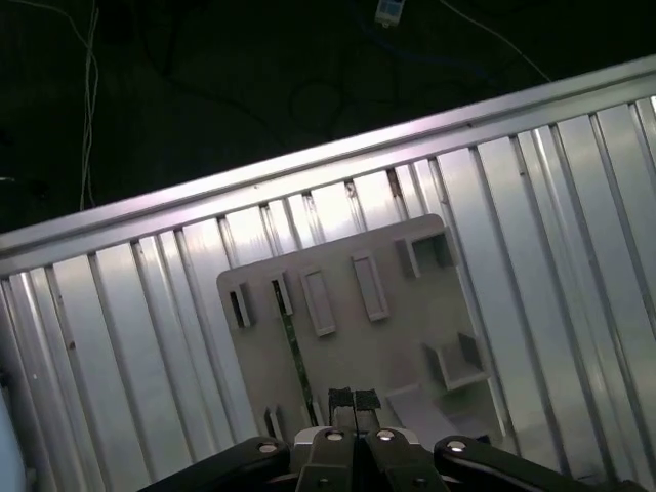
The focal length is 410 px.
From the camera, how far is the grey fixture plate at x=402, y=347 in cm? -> around 35.6 cm
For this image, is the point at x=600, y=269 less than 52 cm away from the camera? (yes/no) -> yes
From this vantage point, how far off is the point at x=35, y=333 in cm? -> around 35.4 cm
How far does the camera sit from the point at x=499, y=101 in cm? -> around 37.2 cm
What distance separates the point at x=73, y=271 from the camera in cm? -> around 35.8 cm
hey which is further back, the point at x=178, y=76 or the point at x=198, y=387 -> the point at x=178, y=76
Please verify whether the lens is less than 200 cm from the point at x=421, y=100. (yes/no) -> yes
